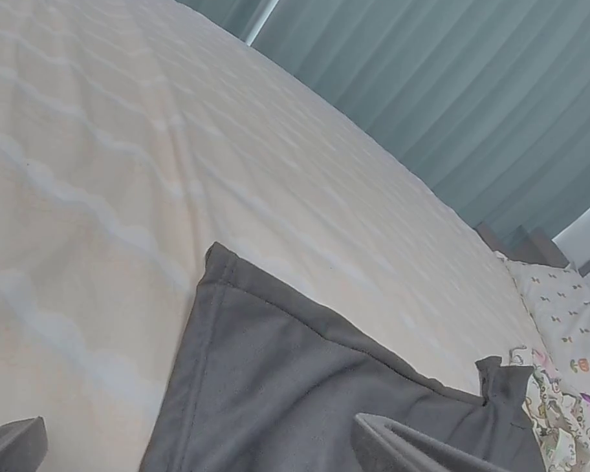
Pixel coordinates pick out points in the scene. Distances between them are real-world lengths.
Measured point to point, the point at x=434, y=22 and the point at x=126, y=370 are 160 centimetres apart.
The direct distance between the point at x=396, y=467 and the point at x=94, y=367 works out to 12 centimetres.
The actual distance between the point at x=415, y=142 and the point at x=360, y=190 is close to 110 centimetres.
